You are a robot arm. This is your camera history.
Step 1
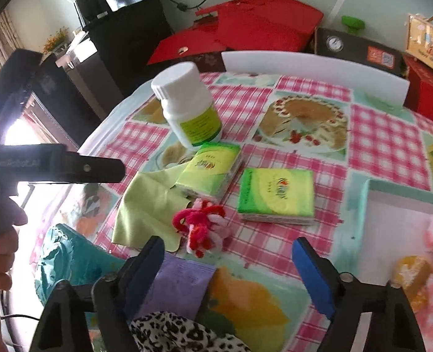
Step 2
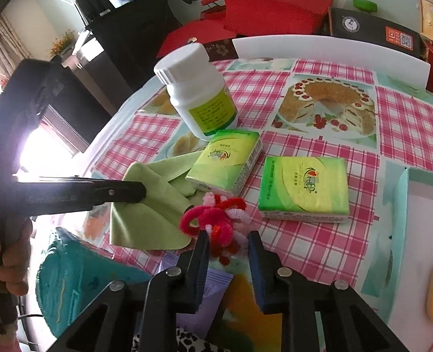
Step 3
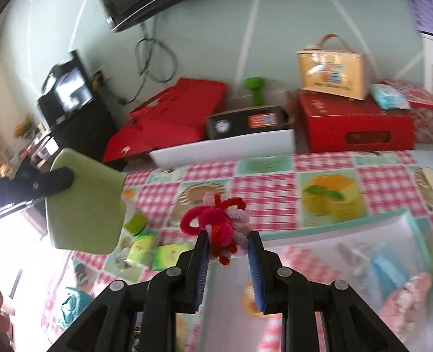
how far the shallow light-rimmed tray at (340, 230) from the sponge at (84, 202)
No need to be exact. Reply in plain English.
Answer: The shallow light-rimmed tray at (340, 230) and the sponge at (84, 202) are 30 centimetres apart.
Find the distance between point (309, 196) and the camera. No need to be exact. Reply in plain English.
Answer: By my estimate, point (309, 196) is 28 centimetres from the camera.
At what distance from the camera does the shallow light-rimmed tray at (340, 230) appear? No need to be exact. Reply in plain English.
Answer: The estimated depth of the shallow light-rimmed tray at (340, 230) from the camera is 21 centimetres.
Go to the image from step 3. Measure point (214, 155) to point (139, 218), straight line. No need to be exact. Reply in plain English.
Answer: Point (139, 218) lies at a distance from point (214, 155) of about 25 centimetres.
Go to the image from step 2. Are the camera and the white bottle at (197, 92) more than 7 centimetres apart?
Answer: Yes.
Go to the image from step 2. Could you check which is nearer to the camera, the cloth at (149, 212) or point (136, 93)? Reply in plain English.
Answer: Of the two, the cloth at (149, 212) and point (136, 93), the one nearest the camera is the cloth at (149, 212).
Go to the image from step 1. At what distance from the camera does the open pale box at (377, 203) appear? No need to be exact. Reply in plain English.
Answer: The estimated depth of the open pale box at (377, 203) from the camera is 13 centimetres.
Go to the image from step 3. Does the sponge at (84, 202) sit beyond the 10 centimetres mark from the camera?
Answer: Yes.
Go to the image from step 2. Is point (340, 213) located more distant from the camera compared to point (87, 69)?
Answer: No.
